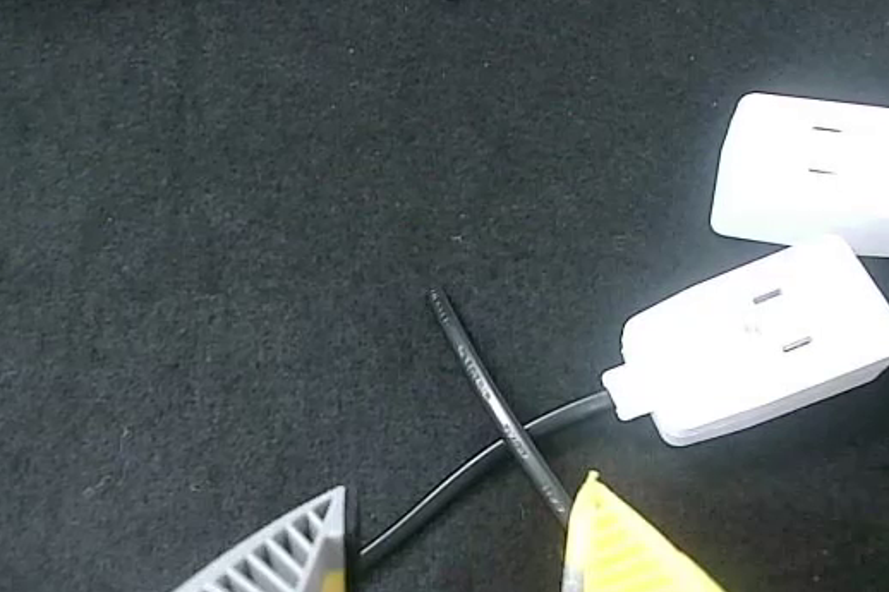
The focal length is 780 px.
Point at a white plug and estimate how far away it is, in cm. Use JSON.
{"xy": [792, 330], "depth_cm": 15.8}
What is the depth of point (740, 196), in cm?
18.1
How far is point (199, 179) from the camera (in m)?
0.222
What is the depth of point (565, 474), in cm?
17.5
